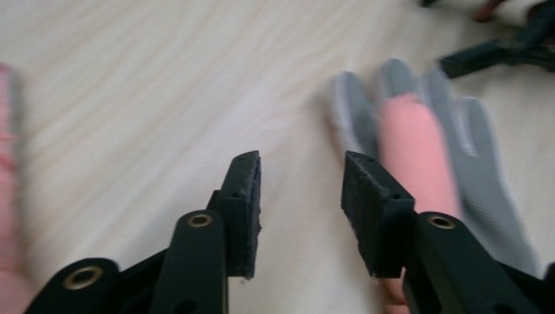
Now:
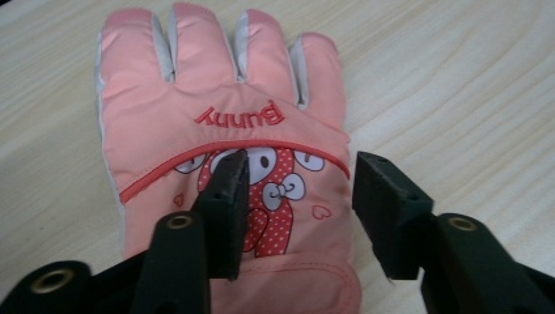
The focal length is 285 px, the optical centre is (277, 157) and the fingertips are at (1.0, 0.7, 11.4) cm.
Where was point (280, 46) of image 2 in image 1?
out of view
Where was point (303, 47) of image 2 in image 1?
out of view
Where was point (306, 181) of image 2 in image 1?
out of view
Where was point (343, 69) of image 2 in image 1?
[33, 85]
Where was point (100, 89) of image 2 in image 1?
out of view
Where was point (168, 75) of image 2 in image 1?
out of view
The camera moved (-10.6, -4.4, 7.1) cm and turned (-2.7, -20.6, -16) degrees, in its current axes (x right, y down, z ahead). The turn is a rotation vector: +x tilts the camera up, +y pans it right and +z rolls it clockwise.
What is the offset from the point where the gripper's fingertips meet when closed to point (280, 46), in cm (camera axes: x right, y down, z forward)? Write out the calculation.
Match in image 1: out of view, so can't triangulate
Depth by eye ≈ 13.6 cm
Right of the camera = (x - centre x) · depth / focal length = (280 - 277) · 13.6 / 285 = 0.1 cm
Down from the camera = (y - centre y) · depth / focal length = (46 - 157) · 13.6 / 285 = -5.3 cm
From the fingertips = (right, down, depth) - fingertips = (0.1, -5.3, 13.6) - (1.0, 0.7, 11.4) = (-0.9, -6.0, 2.2) cm
Would closing now pinch that exact spot? no
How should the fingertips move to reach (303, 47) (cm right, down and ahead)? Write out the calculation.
Match in image 1: out of view, so can't triangulate
Depth by eye ≈ 13.7 cm
Right of the camera = (x - centre x) · depth / focal length = (303 - 277) · 13.7 / 285 = 1.2 cm
Down from the camera = (y - centre y) · depth / focal length = (47 - 157) · 13.7 / 285 = -5.3 cm
From the fingertips = (right, down, depth) - fingertips = (1.2, -5.3, 13.7) - (1.0, 0.7, 11.4) = (0.2, -6.0, 2.3) cm
Would closing now pinch that exact spot? no
